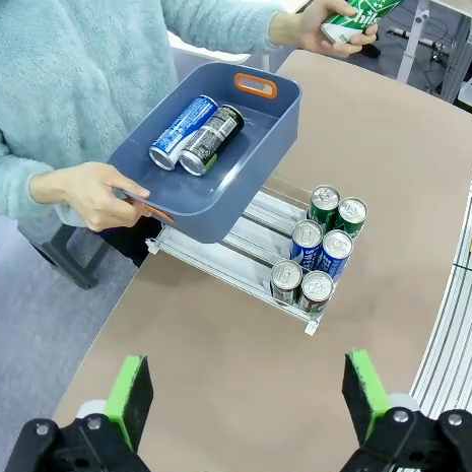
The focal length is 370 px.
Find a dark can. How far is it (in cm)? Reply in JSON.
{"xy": [200, 152], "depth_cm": 51.8}
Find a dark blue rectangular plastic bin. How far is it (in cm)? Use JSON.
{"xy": [216, 208], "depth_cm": 45.9}
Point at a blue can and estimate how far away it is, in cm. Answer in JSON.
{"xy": [166, 147], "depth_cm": 52.8}
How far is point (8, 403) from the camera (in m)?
1.451
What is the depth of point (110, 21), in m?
0.507
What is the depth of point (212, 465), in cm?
58.2
